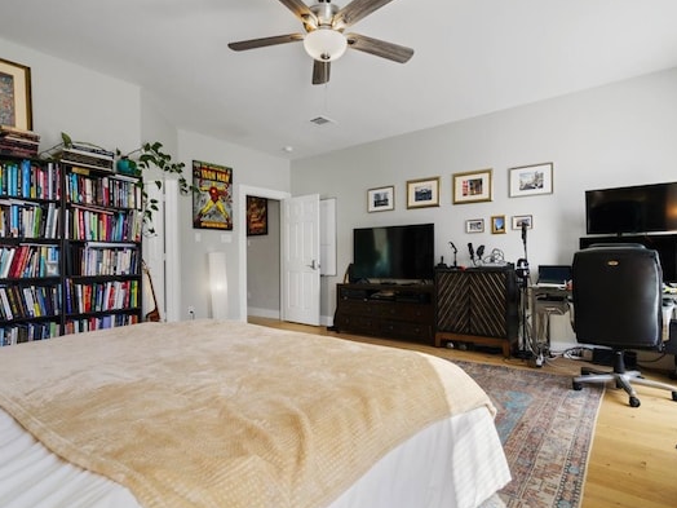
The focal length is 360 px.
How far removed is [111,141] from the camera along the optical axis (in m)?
3.38

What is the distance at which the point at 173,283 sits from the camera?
4157 mm

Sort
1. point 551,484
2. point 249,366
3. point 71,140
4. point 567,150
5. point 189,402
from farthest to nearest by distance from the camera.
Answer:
1. point 567,150
2. point 71,140
3. point 551,484
4. point 249,366
5. point 189,402

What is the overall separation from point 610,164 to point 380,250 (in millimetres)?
2661

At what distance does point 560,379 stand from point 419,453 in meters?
2.54

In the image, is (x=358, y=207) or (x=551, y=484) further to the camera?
(x=358, y=207)

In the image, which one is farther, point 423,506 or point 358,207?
point 358,207

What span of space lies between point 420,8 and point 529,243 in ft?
8.54

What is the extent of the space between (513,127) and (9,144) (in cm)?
448

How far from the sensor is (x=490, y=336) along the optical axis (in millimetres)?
3739

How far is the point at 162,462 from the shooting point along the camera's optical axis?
64 cm

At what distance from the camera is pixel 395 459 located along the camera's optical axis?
94 cm

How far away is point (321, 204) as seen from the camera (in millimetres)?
5705

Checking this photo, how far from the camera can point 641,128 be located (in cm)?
333

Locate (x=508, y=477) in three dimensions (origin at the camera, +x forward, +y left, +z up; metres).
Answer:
(1.32, -0.64, -0.83)

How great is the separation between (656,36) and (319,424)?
3740 mm

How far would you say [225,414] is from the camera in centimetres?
85

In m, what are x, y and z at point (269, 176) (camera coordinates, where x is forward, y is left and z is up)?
(5.81, 1.08, 1.22)

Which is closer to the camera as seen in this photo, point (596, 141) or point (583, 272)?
point (583, 272)

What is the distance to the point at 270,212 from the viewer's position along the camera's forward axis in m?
6.55

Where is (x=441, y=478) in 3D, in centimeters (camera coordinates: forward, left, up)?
(109, -32, -69)

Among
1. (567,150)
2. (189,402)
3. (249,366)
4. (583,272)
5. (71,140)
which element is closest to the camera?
(189,402)

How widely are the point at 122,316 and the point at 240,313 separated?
2264mm
